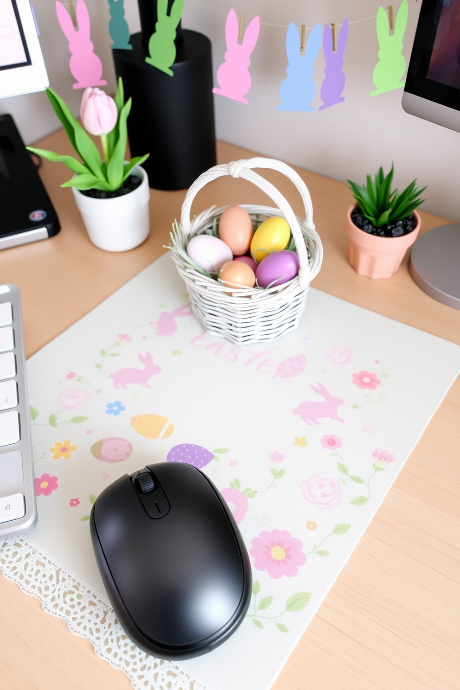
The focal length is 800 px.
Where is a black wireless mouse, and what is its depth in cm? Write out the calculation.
Position in the image: (171, 560)
Opposite edges: (142, 469), (201, 653)
Apparent size = √((201 - 142)² + (653 - 469)²) = 193 px
Actual size ≈ 10.6 cm
Depth = focal length · actual size / apparent size = 800 · 10.6 / 193 = 43.9 cm
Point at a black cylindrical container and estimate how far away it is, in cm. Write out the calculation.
Position in the image: (170, 110)
Opposite edges: (178, 188), (182, 30)
Apparent size = √((182 - 178)² + (188 - 30)²) = 158 px
Actual size ≈ 13.5 cm
Depth = focal length · actual size / apparent size = 800 · 13.5 / 158 = 68.4 cm
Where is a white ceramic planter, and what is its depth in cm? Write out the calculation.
Position in the image: (117, 216)
Opposite edges: (87, 233), (150, 195)
Apparent size = √((150 - 87)² + (233 - 195)²) = 74 px
Actual size ≈ 5.9 cm
Depth = focal length · actual size / apparent size = 800 · 5.9 / 74 = 63.8 cm
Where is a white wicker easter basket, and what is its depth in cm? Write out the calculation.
Position in the image: (250, 301)
Opposite edges: (247, 343), (252, 158)
Apparent size = √((252 - 247)² + (343 - 158)²) = 185 px
Actual size ≈ 13.1 cm
Depth = focal length · actual size / apparent size = 800 · 13.1 / 185 = 56.6 cm
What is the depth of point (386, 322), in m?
0.603
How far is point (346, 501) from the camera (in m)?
0.499
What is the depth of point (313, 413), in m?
0.544
